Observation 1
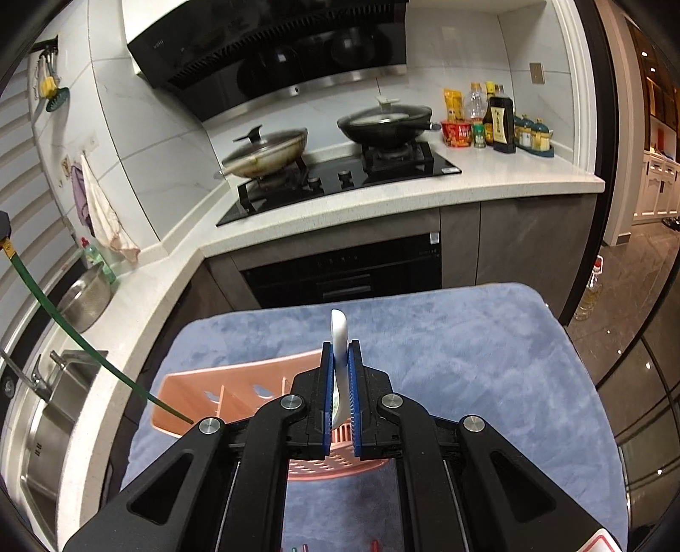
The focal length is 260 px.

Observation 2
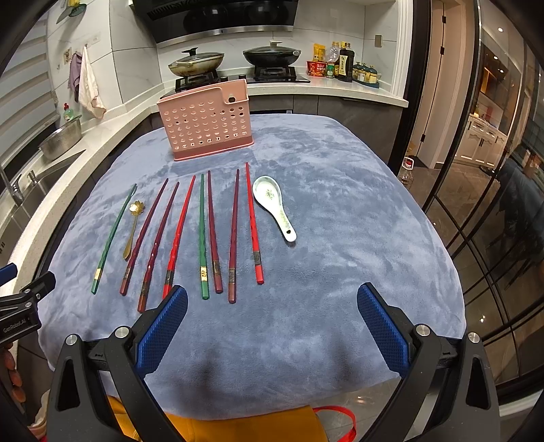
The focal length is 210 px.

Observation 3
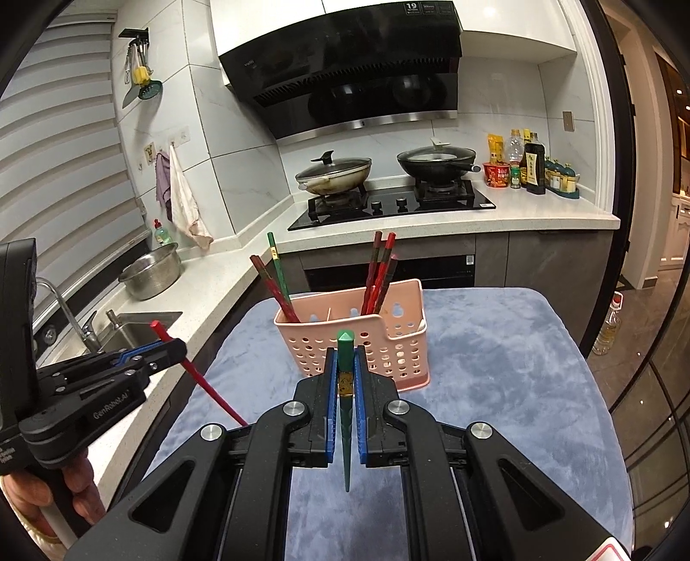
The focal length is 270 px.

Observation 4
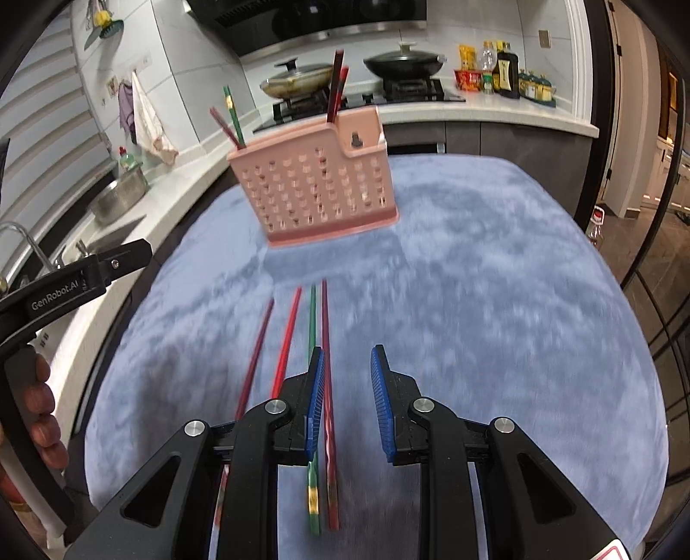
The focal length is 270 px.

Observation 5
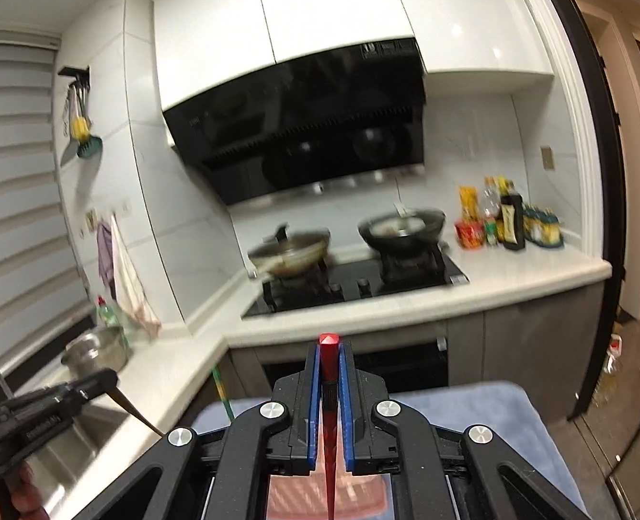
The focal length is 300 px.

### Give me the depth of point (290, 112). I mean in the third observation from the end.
101.1 cm.

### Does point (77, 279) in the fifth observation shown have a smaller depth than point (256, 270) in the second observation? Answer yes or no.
No.

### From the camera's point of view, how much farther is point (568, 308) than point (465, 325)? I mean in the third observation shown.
39.2 cm.

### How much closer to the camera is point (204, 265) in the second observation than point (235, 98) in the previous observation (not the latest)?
69.0 cm.

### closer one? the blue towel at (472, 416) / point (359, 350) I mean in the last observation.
The blue towel at (472, 416).

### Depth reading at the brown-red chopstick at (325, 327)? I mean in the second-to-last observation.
25.0 cm.

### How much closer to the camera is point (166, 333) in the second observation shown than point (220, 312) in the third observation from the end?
53.8 cm.

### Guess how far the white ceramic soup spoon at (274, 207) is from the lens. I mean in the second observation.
29.2 cm.

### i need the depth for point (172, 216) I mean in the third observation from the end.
84.4 cm.

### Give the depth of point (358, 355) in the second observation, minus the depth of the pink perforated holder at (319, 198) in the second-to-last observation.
-15.5 cm.

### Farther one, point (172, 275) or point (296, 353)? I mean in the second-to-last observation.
Point (172, 275).

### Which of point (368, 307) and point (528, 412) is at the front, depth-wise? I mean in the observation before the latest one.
Point (528, 412).

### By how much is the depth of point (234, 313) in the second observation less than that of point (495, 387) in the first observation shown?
5.2 cm.

